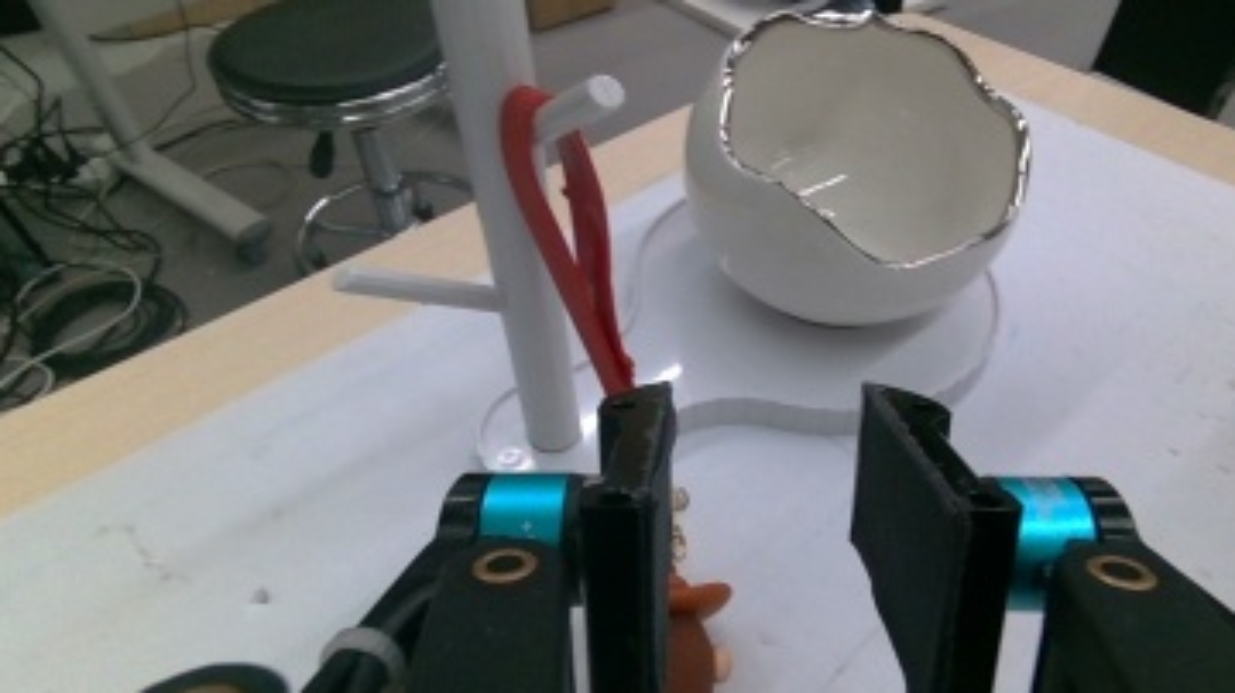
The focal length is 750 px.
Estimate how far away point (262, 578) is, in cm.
25.1
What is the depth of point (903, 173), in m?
0.328
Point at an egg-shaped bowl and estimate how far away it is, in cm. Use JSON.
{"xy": [859, 169], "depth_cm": 33.7}
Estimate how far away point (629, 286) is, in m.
0.339
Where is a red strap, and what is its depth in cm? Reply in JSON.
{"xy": [567, 259], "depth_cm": 19.5}
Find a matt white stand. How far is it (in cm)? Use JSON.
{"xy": [526, 293], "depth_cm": 21.9}
